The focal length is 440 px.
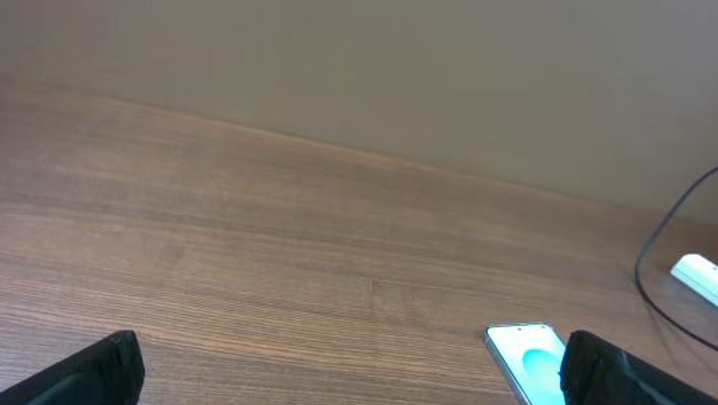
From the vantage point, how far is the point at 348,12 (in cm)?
54.0

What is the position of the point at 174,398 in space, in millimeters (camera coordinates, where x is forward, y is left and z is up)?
(254, 108, -115)

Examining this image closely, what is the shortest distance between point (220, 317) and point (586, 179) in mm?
596

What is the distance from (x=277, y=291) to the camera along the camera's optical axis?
0.349 meters

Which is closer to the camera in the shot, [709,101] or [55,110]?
[55,110]

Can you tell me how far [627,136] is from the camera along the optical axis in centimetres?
64.4

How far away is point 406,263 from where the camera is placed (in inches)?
16.74

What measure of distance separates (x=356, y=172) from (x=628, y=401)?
501 millimetres

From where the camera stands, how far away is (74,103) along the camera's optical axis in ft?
1.768

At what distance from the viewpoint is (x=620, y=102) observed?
2.022ft

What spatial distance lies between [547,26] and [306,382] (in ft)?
1.712

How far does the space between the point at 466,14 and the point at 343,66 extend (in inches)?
6.67

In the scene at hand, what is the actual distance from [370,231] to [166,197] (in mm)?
205

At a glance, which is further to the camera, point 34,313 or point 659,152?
point 659,152

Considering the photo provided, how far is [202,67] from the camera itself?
1.856 feet

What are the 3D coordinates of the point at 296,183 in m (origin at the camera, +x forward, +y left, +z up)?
(0.505, 0.072, 0.023)

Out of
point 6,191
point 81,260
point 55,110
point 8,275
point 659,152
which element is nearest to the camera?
point 8,275

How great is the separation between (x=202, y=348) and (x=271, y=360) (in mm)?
46

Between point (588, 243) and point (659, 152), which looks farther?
point (659, 152)

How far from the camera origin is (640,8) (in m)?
0.552

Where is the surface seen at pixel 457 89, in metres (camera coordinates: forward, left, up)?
(0.596, -0.135, 0.155)

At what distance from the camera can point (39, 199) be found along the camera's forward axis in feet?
1.222

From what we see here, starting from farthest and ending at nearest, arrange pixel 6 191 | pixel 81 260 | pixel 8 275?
pixel 6 191, pixel 81 260, pixel 8 275
